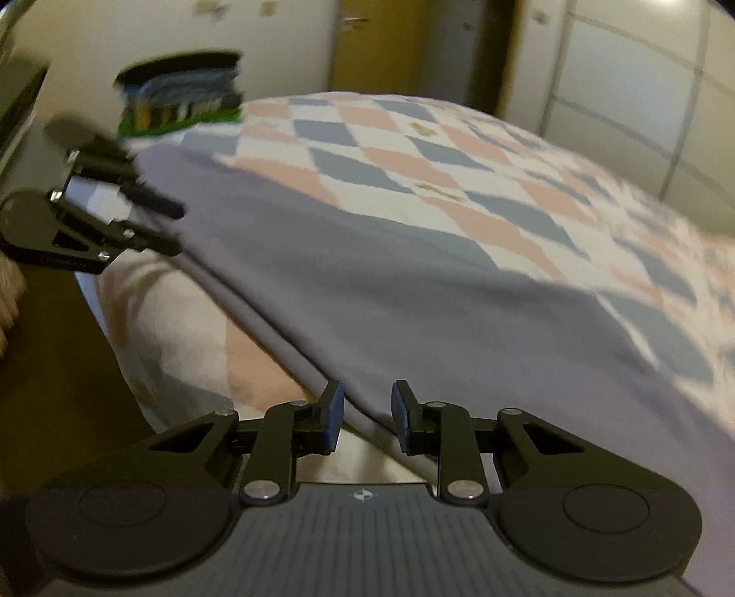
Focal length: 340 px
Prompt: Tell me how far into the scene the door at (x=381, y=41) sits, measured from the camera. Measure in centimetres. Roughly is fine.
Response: 179 cm

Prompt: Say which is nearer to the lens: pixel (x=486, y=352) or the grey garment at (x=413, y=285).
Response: Pixel (x=486, y=352)

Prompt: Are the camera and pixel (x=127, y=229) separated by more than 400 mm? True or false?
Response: False

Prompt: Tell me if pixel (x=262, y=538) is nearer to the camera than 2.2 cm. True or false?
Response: False

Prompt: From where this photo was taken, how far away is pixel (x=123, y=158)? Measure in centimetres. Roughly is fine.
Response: 19 cm

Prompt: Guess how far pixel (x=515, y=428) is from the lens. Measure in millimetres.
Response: 80 mm

